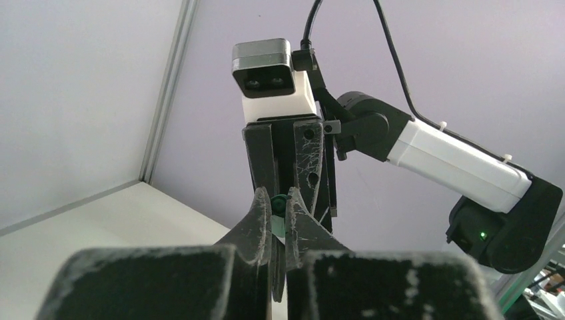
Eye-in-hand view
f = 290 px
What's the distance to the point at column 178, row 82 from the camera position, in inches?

32.3 in.

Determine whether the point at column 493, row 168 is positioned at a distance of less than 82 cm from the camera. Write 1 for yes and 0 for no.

1

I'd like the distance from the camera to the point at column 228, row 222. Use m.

0.877 m.

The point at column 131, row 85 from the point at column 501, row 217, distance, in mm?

777 mm.

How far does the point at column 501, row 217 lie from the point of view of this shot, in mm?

353 mm.

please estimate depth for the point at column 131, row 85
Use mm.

701 mm.

